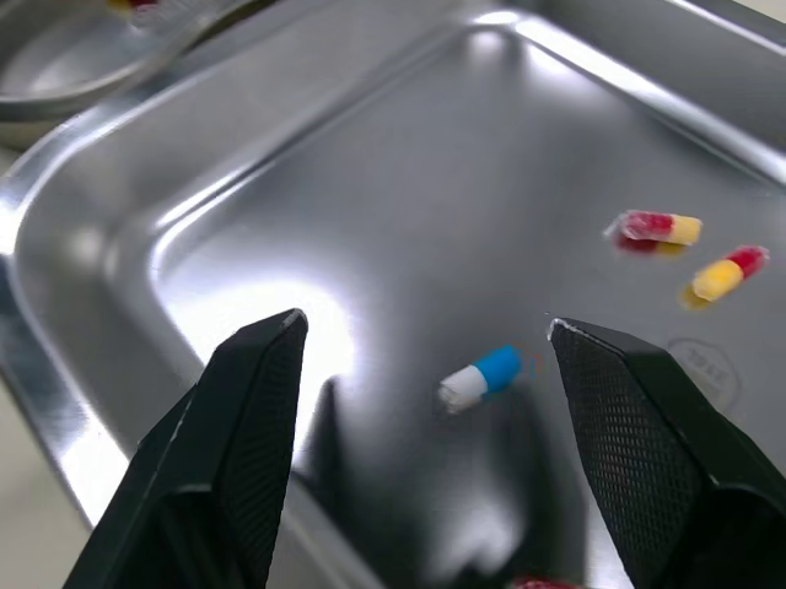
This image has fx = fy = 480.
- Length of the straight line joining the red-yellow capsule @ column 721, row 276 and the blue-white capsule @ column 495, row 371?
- roughly 2.6 in
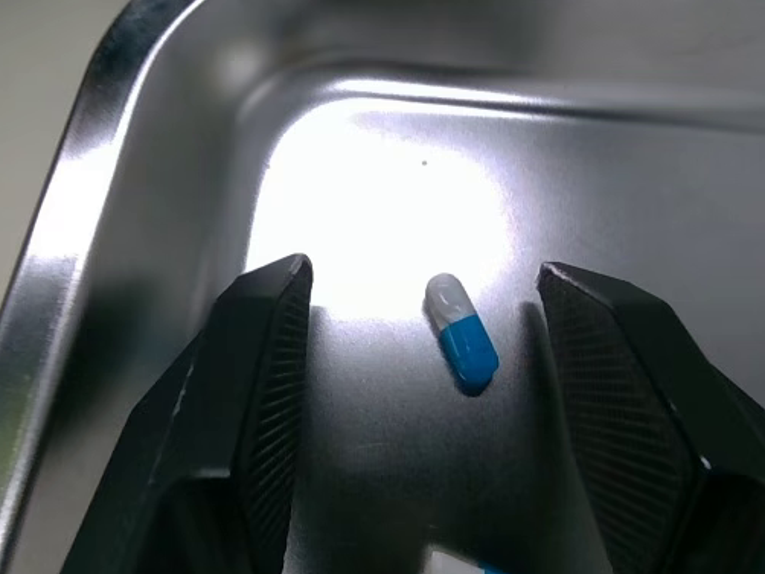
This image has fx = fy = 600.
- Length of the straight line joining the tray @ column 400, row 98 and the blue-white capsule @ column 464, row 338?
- roughly 2.1 in
